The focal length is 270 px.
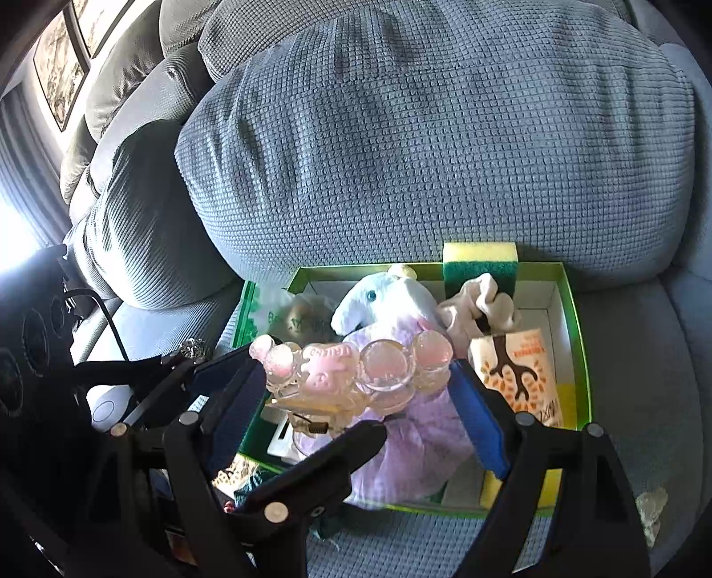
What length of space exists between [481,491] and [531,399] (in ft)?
0.26

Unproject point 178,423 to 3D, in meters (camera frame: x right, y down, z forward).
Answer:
(-0.055, 0.041, 0.063)

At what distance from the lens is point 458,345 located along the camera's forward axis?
182mm

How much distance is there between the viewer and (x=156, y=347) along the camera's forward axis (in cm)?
40.5

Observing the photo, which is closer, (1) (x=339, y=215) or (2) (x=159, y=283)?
(1) (x=339, y=215)

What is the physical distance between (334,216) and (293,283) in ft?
0.31

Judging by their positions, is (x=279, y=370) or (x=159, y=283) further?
(x=159, y=283)

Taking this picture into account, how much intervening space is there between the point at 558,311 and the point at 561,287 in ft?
0.08

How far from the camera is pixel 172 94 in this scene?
33.1 cm

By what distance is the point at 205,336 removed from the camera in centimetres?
38.7

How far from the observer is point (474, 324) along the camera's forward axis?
0.616 ft

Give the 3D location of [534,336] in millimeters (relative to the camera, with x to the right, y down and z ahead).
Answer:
(116, 31, 151)

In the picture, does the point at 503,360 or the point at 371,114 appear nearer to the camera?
the point at 503,360

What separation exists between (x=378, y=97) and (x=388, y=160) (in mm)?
59

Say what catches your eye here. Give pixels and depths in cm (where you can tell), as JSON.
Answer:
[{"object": "box", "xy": [570, 312], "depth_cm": 17.2}, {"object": "big grey back cushion", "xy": [423, 134], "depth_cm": 18.9}, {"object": "yellow-green sponge", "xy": [481, 262], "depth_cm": 19.6}, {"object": "orange tissue pack", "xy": [521, 374], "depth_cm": 13.9}, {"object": "pale green scrunchie", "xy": [650, 511]}, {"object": "cream scrunchie", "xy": [485, 303], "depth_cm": 18.5}]

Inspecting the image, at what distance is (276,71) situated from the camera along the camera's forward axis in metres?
0.20

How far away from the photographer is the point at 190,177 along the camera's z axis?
0.900 feet

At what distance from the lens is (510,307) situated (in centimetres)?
19.0
